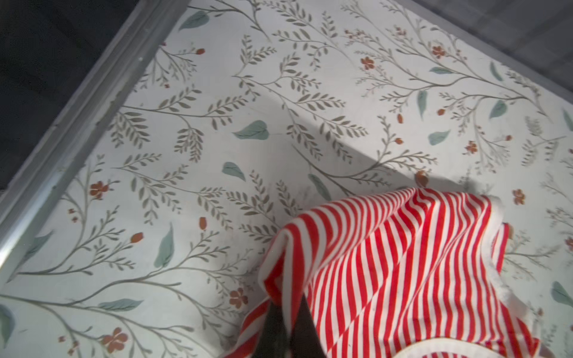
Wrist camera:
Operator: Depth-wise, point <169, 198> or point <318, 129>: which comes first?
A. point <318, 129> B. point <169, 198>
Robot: B
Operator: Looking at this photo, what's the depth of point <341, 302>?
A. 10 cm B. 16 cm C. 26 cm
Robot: B
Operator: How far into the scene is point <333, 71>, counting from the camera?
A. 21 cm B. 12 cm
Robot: A
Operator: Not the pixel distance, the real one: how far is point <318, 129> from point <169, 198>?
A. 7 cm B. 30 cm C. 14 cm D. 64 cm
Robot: C
